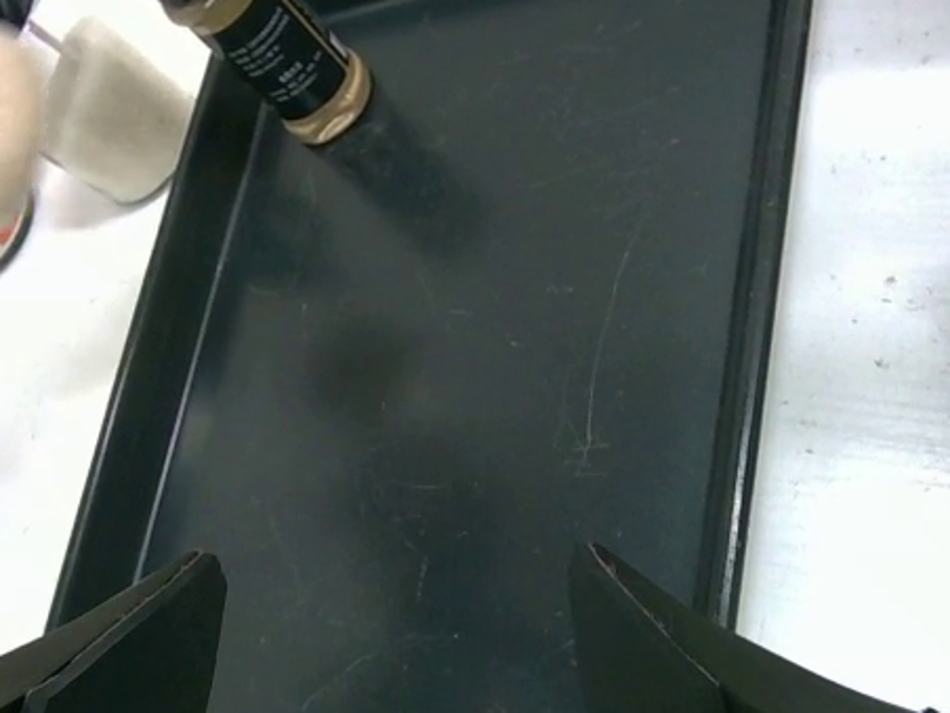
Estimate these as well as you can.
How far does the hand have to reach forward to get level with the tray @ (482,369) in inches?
Approx. 4.5 inches.
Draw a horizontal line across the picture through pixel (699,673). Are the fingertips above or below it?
Above.
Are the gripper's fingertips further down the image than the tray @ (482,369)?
Yes.
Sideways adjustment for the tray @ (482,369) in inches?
1.0 inches to the right.
